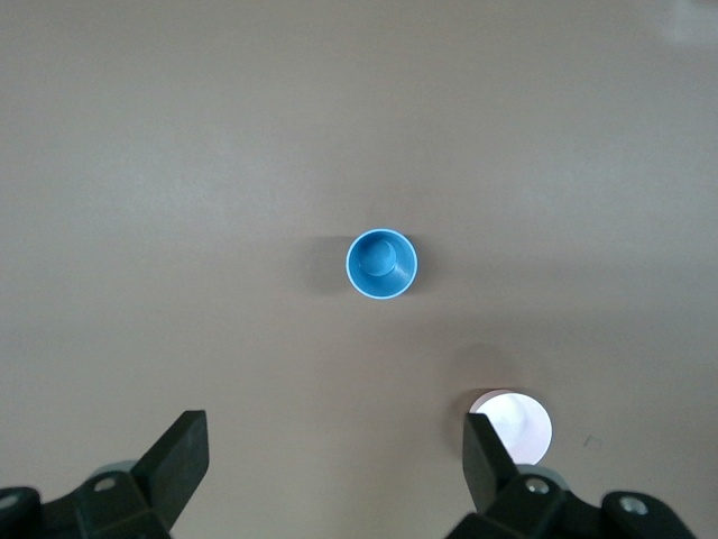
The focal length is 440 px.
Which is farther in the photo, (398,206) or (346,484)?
(346,484)

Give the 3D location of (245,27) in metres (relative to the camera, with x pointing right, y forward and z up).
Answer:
(-0.157, 0.577, 0.330)

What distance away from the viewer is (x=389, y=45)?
1.919 ft

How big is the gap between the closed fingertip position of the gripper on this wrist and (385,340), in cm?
46.7

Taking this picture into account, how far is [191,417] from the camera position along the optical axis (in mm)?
144

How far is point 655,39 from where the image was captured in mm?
593

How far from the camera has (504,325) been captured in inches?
24.80

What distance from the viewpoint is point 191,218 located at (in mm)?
602

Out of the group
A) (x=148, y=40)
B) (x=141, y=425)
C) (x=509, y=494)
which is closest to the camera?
(x=509, y=494)

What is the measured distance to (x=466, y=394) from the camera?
640 millimetres

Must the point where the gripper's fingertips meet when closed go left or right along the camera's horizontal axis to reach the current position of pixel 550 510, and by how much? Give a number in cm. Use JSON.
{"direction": "right", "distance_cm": 5.2}

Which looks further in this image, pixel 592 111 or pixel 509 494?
pixel 592 111

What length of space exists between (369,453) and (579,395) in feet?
1.064

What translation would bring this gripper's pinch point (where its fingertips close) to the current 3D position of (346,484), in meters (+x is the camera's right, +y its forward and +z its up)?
(-0.014, 0.485, -0.253)

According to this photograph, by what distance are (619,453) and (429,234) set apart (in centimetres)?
44.5

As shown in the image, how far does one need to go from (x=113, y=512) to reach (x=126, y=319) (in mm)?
593

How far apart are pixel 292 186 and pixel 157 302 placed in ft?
0.825

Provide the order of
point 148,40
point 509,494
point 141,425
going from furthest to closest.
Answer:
point 141,425
point 148,40
point 509,494

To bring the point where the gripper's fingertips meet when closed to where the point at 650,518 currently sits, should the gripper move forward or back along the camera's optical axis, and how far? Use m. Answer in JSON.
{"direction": "back", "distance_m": 0.073}

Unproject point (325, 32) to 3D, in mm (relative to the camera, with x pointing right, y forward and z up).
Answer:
(-49, 581, 326)

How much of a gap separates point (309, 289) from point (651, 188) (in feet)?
1.668

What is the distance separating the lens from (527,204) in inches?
24.12

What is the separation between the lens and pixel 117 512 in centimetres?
9.3

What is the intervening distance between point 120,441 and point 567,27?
2.831ft

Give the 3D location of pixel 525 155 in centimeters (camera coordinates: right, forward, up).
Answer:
(22.8, 60.5, 16.6)

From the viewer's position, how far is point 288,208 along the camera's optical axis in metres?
0.604

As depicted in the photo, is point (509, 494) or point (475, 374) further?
point (475, 374)
